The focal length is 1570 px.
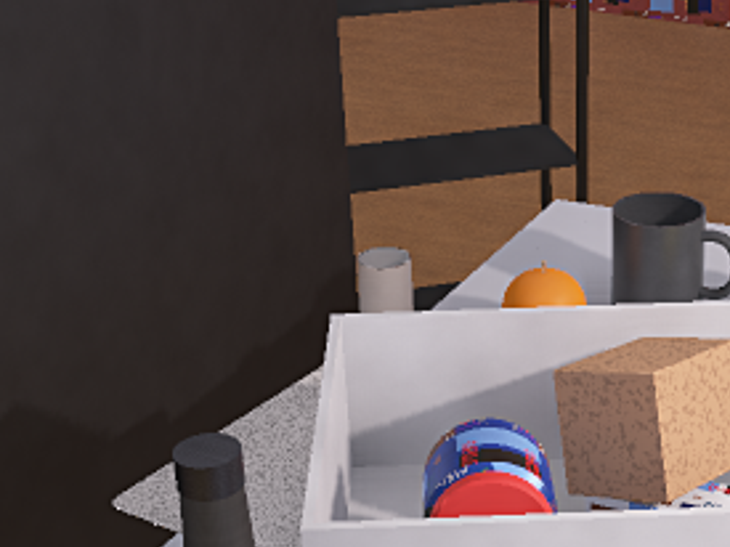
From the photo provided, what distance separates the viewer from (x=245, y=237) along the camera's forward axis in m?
1.529

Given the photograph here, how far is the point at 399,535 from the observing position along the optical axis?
0.834 meters

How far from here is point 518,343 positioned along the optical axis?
1067 millimetres

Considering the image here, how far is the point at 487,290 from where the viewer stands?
1.372m
